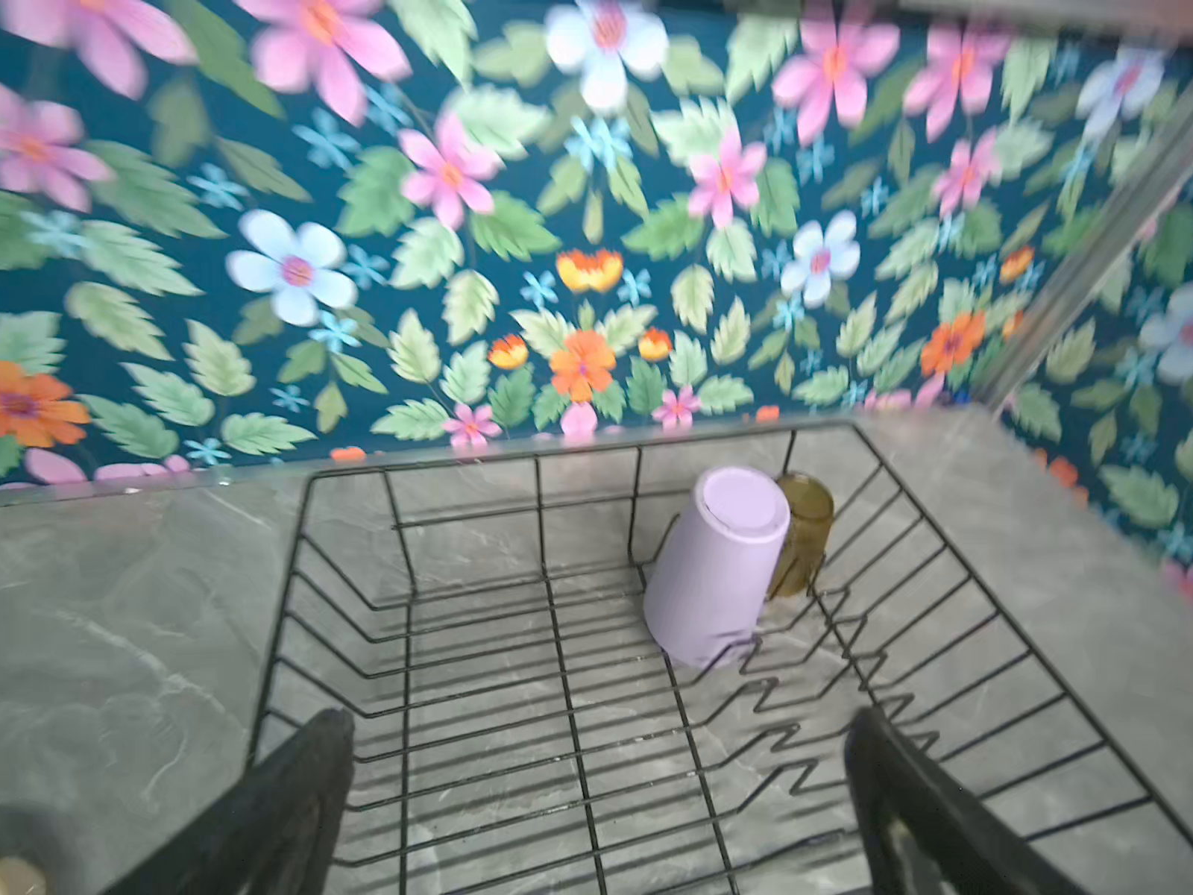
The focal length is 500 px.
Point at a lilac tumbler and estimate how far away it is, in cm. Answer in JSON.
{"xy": [716, 564], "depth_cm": 30.5}
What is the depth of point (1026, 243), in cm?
57.1
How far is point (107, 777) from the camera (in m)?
0.316
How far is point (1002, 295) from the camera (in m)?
0.615
